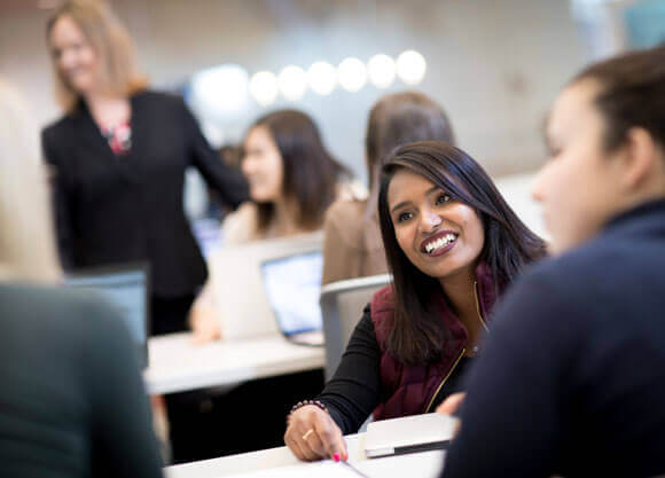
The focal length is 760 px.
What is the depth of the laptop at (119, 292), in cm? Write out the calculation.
Edge pixels: (142, 264), (143, 368)
True span ≈ 33.9 cm
Span in the image = √((143 - 142)² + (368 - 264)²) = 104 px
Depth = focal length × true span / span in the image = 760 × 33.9 / 104 = 247.7 cm
